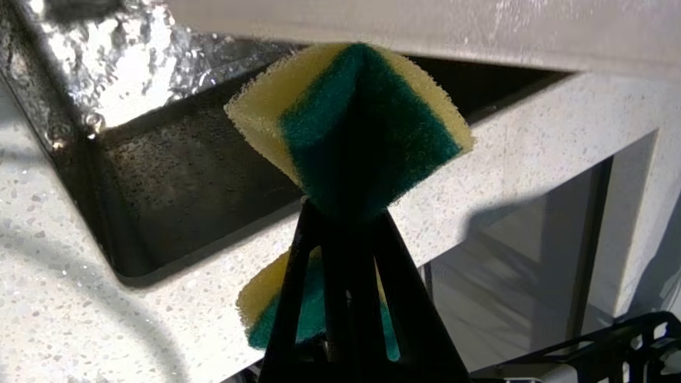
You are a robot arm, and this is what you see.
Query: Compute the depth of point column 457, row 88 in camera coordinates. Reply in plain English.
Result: Close to 417 millimetres.
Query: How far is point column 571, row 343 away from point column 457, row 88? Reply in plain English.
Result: Somewhere around 368 millimetres.
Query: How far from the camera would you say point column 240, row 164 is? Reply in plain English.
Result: Roughly 382 millimetres from the viewpoint.
